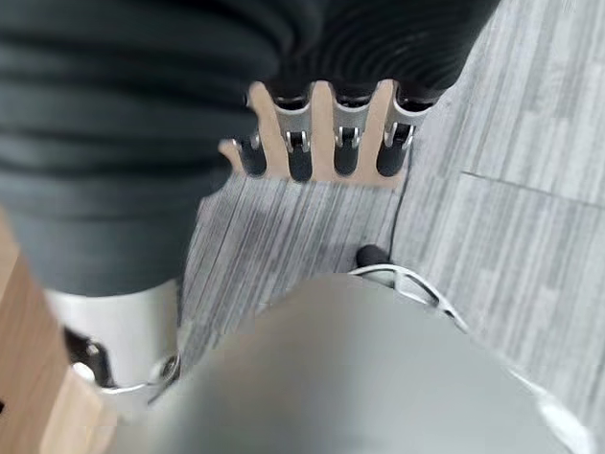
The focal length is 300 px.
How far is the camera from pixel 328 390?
4.90 inches

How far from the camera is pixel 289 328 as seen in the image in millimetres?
148

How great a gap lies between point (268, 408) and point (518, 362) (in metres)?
0.616

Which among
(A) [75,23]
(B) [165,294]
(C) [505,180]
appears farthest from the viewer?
(C) [505,180]

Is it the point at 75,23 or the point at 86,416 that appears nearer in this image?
the point at 75,23

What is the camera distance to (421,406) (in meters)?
0.129

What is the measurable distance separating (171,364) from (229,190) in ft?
2.093

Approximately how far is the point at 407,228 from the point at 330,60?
593mm

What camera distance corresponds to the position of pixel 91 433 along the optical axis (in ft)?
1.845

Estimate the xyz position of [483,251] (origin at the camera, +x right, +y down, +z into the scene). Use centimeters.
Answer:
(34.2, 4.7, 59.6)

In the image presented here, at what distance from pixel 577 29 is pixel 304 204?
2.200ft

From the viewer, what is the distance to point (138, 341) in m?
0.060

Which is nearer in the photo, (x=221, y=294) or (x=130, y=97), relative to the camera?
(x=130, y=97)

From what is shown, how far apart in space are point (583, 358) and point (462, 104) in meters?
0.522

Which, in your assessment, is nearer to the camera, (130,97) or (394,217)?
(130,97)

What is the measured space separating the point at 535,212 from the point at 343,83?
26.64 inches

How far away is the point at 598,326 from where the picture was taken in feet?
1.800

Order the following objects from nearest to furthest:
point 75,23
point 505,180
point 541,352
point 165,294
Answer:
point 75,23, point 165,294, point 541,352, point 505,180

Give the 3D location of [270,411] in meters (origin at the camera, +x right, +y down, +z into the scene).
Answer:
(-0.013, 0.073, 0.115)

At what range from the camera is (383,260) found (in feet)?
1.951

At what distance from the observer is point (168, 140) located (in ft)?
0.149

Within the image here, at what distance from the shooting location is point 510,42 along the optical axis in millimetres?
672

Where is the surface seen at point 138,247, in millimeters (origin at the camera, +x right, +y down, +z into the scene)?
(-28, 4, 50)
